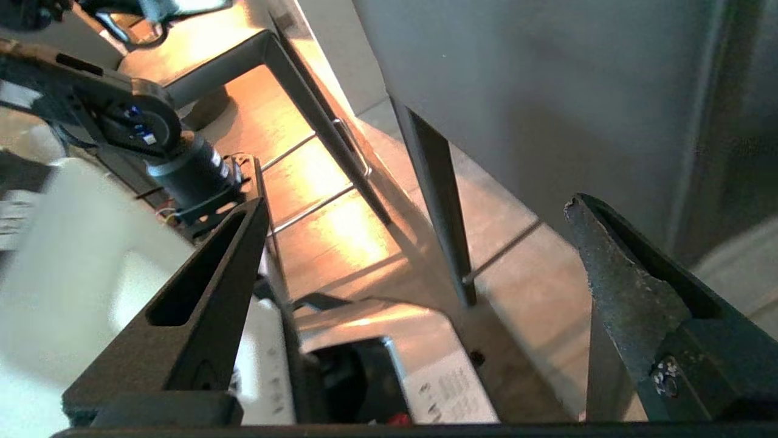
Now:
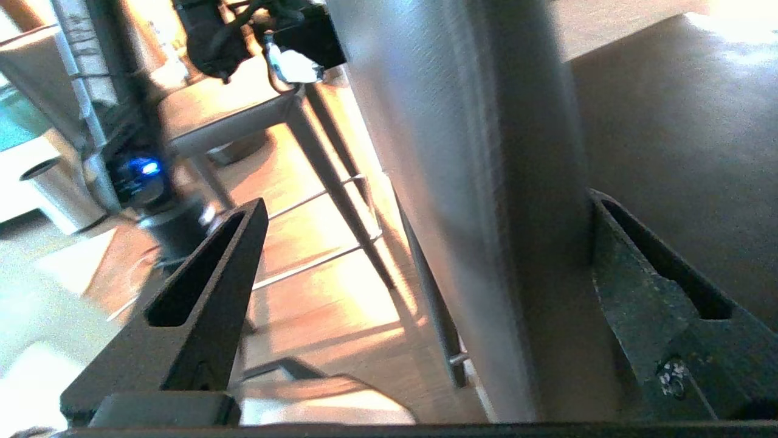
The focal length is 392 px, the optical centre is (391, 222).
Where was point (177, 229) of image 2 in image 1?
[187, 177]
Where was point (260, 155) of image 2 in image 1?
[226, 117]
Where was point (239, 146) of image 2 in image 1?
[200, 113]
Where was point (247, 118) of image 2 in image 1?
[224, 63]
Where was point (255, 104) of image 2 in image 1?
[231, 47]
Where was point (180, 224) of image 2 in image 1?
[190, 170]
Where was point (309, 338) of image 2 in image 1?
[318, 282]
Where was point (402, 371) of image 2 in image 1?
[414, 295]
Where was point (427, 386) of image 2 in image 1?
[440, 303]
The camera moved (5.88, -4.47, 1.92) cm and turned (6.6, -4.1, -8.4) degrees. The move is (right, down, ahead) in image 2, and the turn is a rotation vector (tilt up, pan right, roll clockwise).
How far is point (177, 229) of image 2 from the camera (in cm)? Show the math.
In image 1: (187, 177)
Lens distortion: small
With the camera's turn undone = (187, 177) rotated by (-6.6, 4.1, 8.4) degrees = (228, 197)
Shift in x = 228 - 177 = 51 px
Pixels from centre = 228 - 391 = -163 px
Depth = (focal length * move right - pixels from centre * move ahead) / shift = (392 * 5.88 - (-163) * 1.92) / 51 = (2304.96 - (-312.96)) / 51 = 2617.92 / 51 = 51.3 cm
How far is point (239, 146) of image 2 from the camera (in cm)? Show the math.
In image 1: (200, 113)
Lens distortion: small
With the camera's turn undone = (200, 113) rotated by (-6.6, 4.1, 8.4) degrees = (252, 140)
Shift in x = 252 - 239 = 13 px
Pixels from centre = 252 - 391 = -139 px
Depth = (focal length * move right - pixels from centre * move ahead) / shift = (392 * 5.88 - (-139) * 1.92) / 13 = (2304.96 - (-266.88)) / 13 = 2571.84 / 13 = 197.8 cm
